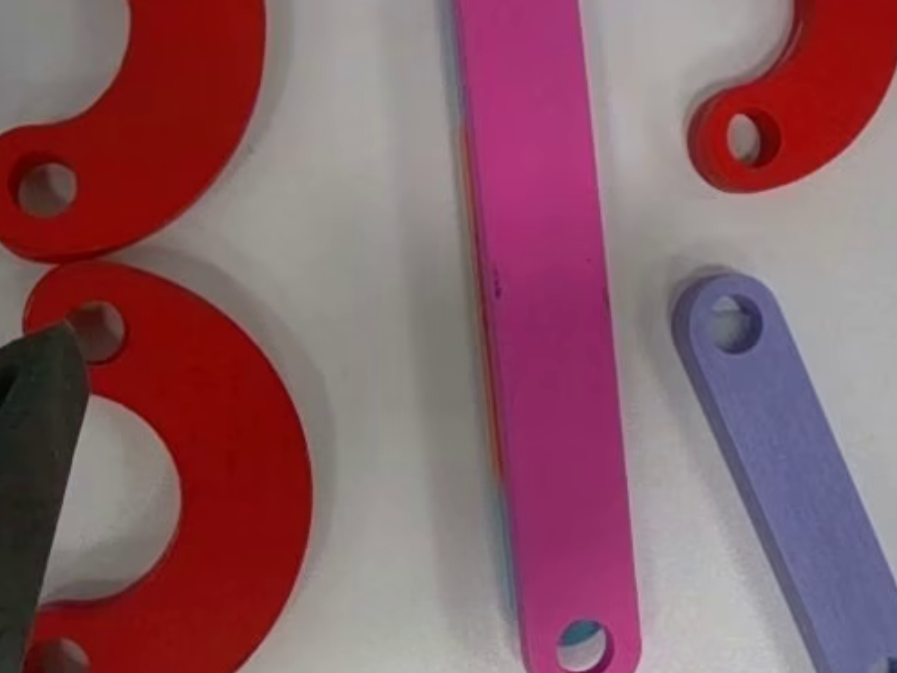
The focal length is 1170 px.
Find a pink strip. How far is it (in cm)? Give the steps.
Location: (552, 384)
Edge pixels: (481, 296), (607, 283)
Size in pixels = √((607 - 481)² + (296 - 283)²) = 127 px
Actual size ≈ 2.1 cm
Depth = focal length × actual size / size in pixels = 1170 × 2.1 / 127 = 19.3 cm
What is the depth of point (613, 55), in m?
0.198
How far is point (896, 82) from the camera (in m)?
0.211
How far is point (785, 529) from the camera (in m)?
0.202
